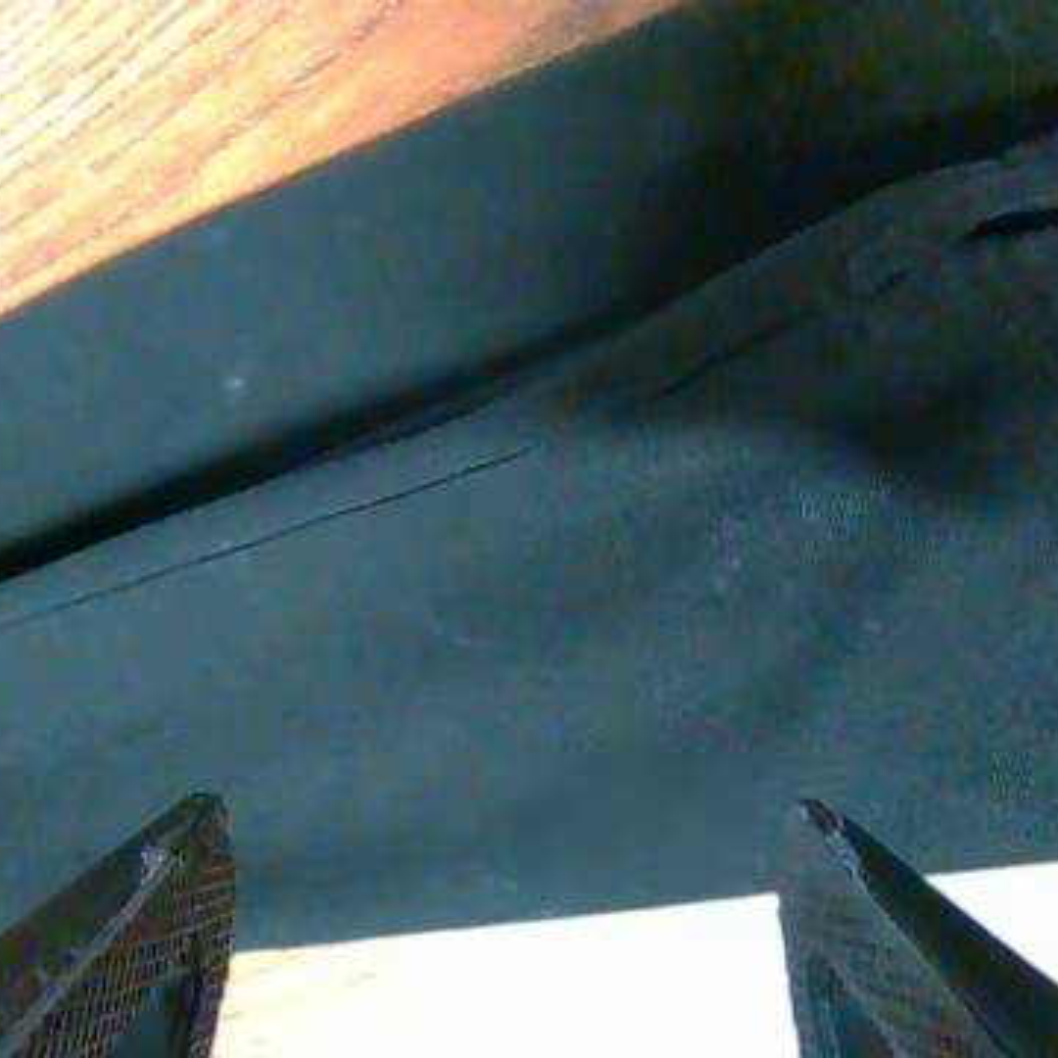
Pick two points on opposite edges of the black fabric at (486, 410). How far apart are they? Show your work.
Physical span ≈ 17.9 cm
Edge pixels: (453, 109), (542, 915)
Apparent span = √((542 − 453)² + (915 − 109)²) = 811 px
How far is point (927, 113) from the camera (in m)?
0.18
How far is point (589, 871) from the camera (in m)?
0.21
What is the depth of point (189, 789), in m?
0.24
